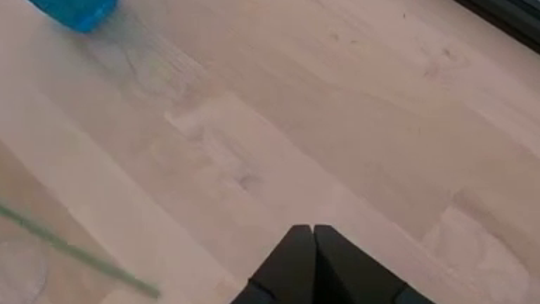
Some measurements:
Q1. what depth is the spot at (130, 255) at
A1. Around 0.304 metres.

Q2. Depth-wise, the spot at (315, 125) or the spot at (359, 276): which comes first?
A2. The spot at (359, 276) is closer.

Q3. Determine whether the spot at (266, 83) is positioned at a distance of less than 0.1 metres from the camera. Answer yes or no.
A3. No.

Q4. What's the depth of the spot at (0, 269) in this frame?
A4. I'd estimate 0.310 metres.

Q5. In the actual world, the spot at (165, 296) is how far from the spot at (130, 255)?
A5. The distance is about 0.037 metres.

Q6. How far from the camera would you say the spot at (165, 296) is?
A6. It's about 0.294 metres away.

Q7. How far does the spot at (94, 230) lie from the point of view of this shot?
A7. That's 0.312 metres.

Q8. How distant is the spot at (266, 83) from the spot at (359, 276)?
A8. Somewhere around 0.267 metres.

